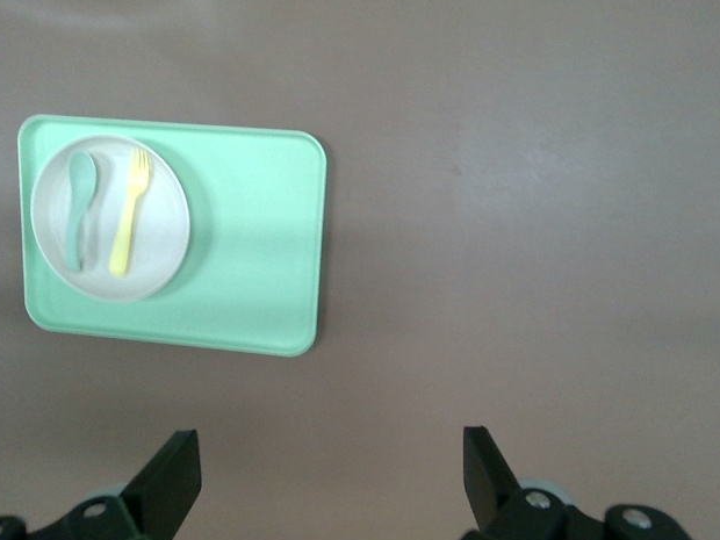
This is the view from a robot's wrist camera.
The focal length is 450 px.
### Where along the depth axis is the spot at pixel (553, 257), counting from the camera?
about 51.3 cm

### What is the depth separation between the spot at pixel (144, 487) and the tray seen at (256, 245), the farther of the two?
about 42.8 cm

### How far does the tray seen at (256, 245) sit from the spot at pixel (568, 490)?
about 49.0 cm

